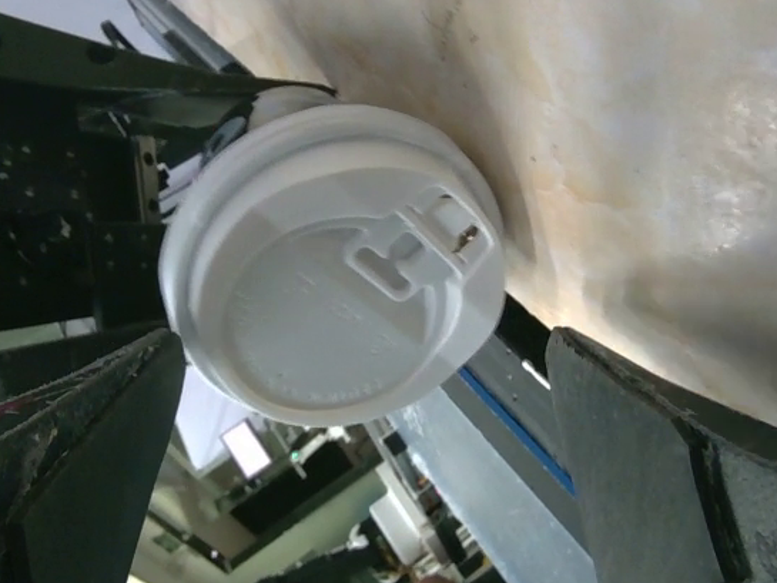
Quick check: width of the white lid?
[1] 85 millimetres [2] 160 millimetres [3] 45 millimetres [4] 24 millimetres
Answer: [1]
